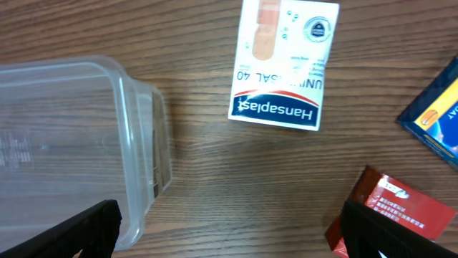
Question: In comparison with the container at (84, 150), is the red box at (412, 208) positioned left or right in the photo? Answer in JSON.
Answer: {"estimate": "right"}

Question: Would the fingertips overshoot the level of the red box at (412, 208) were the gripper moved 13cm forward along its axis? Answer in JSON.
Answer: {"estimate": true}

Question: Which direction in the image, down or up, should the container at (84, 150) be moved toward the red box at (412, 208)? Answer in JSON.
Answer: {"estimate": "down"}

